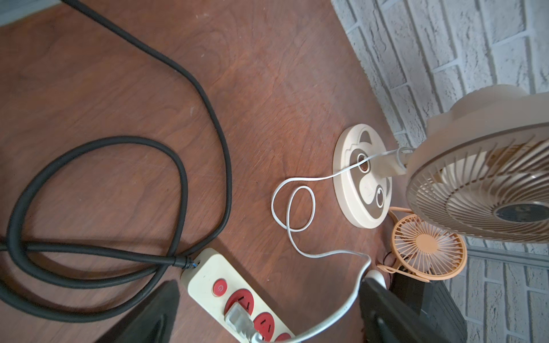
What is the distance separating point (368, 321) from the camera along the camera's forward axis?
8.8 centimetres

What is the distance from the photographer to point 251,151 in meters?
0.26

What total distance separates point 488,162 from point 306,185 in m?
0.21

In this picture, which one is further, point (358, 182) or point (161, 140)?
point (358, 182)

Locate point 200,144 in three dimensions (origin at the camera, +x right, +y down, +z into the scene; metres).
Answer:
(-0.082, -0.035, 0.223)

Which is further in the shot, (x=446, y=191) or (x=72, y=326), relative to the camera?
(x=446, y=191)

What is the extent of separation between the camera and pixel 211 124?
233 millimetres

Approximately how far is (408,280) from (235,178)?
476mm

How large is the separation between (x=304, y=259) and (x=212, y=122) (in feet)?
0.78

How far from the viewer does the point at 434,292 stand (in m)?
0.44

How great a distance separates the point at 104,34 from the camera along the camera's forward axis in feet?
0.58

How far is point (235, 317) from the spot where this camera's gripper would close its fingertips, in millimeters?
130

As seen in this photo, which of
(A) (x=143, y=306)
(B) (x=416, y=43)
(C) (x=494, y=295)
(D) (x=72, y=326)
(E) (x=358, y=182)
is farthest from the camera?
(C) (x=494, y=295)

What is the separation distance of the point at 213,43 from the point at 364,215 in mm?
378

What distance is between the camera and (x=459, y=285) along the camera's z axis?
0.70 meters

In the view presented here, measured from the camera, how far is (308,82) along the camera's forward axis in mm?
343

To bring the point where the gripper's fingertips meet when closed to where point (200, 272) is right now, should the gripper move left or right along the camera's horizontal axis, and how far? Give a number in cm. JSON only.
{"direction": "left", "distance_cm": 7.0}

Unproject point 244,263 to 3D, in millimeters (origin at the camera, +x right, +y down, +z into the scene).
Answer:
(-33, 106, 249)

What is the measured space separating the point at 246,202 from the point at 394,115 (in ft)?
1.61

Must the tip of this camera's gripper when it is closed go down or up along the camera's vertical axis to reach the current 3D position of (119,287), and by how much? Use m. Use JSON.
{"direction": "down", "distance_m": 0.044}

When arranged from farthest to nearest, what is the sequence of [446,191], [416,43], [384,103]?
[384,103], [416,43], [446,191]

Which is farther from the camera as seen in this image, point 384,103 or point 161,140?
point 384,103

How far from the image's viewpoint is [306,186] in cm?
31.7

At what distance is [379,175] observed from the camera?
16.01 inches

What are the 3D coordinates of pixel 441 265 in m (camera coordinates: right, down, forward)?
(0.343, 0.166, 0.384)

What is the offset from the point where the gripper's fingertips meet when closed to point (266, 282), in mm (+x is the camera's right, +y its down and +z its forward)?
(-6, 87, 171)

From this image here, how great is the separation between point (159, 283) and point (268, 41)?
13.01 inches
